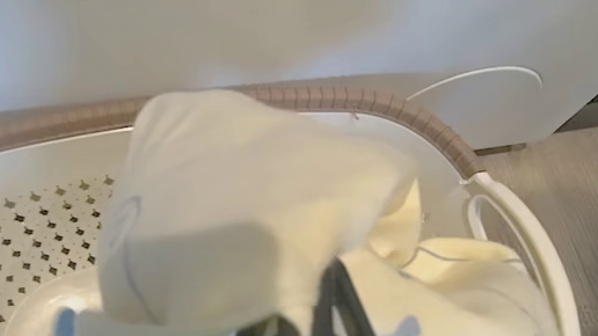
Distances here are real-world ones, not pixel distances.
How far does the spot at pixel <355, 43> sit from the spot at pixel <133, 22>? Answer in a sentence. The distance of the spot at pixel <133, 22> from the spot at pixel <355, 43> is about 100 millimeters.
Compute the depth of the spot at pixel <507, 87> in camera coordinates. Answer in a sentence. In camera coordinates, the spot at pixel <507, 87> has a depth of 339 millimeters.
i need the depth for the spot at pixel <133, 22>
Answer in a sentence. From the viewpoint of this photo, the spot at pixel <133, 22> is 224 millimeters away.
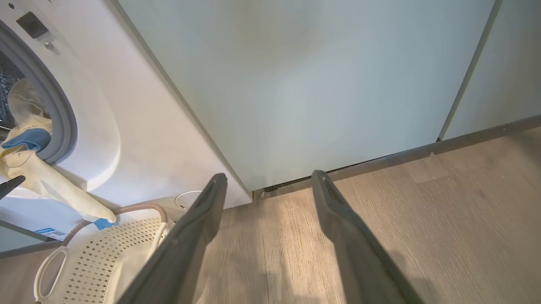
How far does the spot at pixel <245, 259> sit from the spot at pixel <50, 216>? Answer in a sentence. The distance of the spot at pixel <50, 216> from the spot at pixel <245, 259> is about 479 millimeters.
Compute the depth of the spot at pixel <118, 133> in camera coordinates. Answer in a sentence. In camera coordinates, the spot at pixel <118, 133> has a depth of 306 millimeters.
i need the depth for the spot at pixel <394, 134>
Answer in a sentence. From the viewpoint of this photo, the spot at pixel <394, 134> is 393 millimeters away.
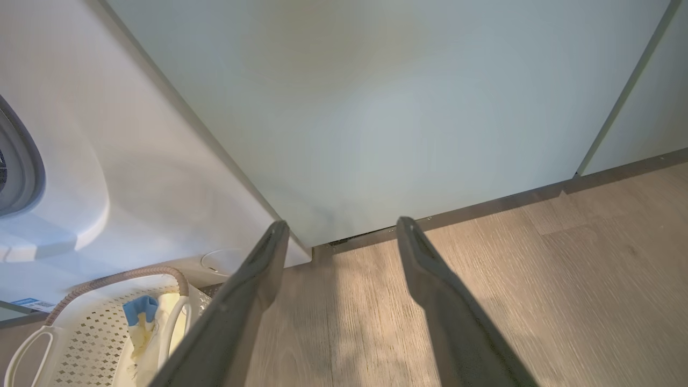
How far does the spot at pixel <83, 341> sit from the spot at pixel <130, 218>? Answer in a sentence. The distance of the spot at pixel <130, 218> from the spot at pixel <83, 341> is about 332 millimeters.
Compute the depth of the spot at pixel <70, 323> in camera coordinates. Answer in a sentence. In camera coordinates, the spot at pixel <70, 323> has a depth of 419 millimeters.
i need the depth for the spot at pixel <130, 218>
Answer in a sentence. From the viewpoint of this photo, the spot at pixel <130, 218> is 308 millimeters away.
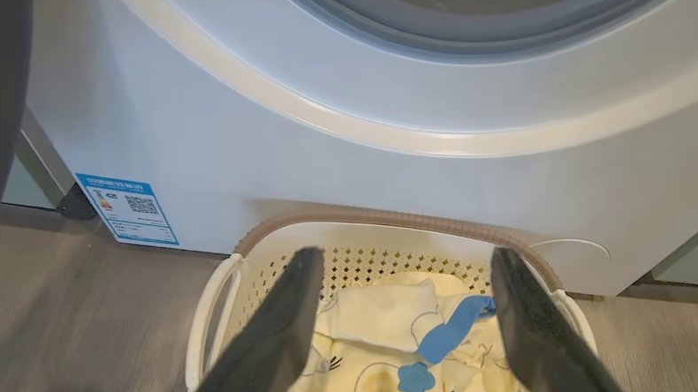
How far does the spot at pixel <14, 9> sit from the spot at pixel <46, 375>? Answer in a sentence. The distance of the spot at pixel <46, 375> from the spot at pixel <14, 9> is about 396 millimeters.
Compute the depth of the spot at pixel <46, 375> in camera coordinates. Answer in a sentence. In camera coordinates, the spot at pixel <46, 375> has a depth of 466 millimeters.
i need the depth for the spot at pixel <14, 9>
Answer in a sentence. From the viewpoint of this photo, the spot at pixel <14, 9> is 217 millimeters away.
